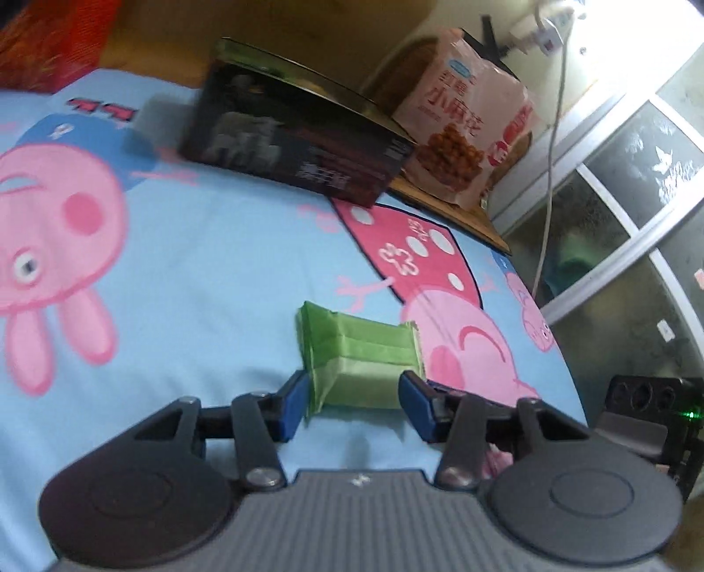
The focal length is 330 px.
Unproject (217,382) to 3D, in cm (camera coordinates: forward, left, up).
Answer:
(13.9, 6.6, -3.7)

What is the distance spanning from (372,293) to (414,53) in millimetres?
379

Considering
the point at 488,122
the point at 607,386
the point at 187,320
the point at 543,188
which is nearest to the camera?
the point at 187,320

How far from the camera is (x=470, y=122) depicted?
0.401 m

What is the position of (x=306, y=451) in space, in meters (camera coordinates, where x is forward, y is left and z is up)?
(0.147, 0.026, -0.072)

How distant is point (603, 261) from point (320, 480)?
629 millimetres

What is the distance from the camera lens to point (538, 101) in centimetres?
48.9

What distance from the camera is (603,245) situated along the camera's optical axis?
0.521m

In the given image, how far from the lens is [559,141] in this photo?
0.552 meters

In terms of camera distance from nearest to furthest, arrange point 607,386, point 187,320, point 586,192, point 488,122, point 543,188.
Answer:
point 187,320
point 488,122
point 607,386
point 586,192
point 543,188

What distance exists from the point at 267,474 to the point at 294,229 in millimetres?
201

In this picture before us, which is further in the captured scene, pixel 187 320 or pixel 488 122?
pixel 488 122

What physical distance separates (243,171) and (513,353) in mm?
329

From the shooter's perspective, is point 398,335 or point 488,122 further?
point 488,122

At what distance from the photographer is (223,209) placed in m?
0.205

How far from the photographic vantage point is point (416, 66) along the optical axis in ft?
1.244

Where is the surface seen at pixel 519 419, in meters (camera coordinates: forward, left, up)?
(0.086, -0.048, -0.035)

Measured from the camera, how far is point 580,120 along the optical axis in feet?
1.664

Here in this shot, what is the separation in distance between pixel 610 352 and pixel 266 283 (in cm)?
59.0

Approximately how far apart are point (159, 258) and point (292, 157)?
145 mm

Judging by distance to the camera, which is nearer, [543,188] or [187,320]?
[187,320]

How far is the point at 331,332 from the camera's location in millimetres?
172

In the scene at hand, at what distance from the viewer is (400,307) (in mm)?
259
